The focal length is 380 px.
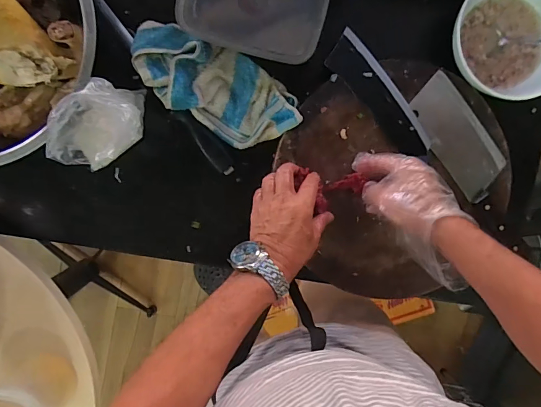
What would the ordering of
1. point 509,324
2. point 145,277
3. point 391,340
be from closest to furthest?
point 509,324
point 391,340
point 145,277

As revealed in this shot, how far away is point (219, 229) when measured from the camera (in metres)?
0.558

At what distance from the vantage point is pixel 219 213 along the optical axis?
0.560 meters

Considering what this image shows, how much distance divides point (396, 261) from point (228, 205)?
0.257m

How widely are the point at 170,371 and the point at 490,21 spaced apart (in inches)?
23.15

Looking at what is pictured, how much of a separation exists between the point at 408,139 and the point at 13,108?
515 mm

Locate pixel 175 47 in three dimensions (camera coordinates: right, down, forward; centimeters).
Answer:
(-12.9, -21.2, 51.4)

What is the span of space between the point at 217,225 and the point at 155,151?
146 millimetres

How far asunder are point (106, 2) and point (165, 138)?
20.0 centimetres

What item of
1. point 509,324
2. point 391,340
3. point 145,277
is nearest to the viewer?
point 509,324

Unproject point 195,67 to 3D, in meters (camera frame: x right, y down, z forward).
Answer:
(-0.104, -0.188, 0.526)

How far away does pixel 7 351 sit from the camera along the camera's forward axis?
0.523 meters

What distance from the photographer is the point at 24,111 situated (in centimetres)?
47.4

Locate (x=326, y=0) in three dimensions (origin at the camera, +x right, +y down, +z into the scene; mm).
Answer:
(72, -261, 489)

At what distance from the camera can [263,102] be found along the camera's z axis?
535 millimetres

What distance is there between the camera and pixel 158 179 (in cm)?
57.6

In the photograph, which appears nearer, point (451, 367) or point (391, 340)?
point (391, 340)

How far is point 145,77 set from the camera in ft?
1.627

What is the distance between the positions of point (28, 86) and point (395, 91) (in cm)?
47.4

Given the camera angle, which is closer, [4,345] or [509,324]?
[509,324]

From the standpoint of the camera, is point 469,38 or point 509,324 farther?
point 469,38

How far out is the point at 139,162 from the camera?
0.574 meters

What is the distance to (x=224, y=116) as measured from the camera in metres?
0.539
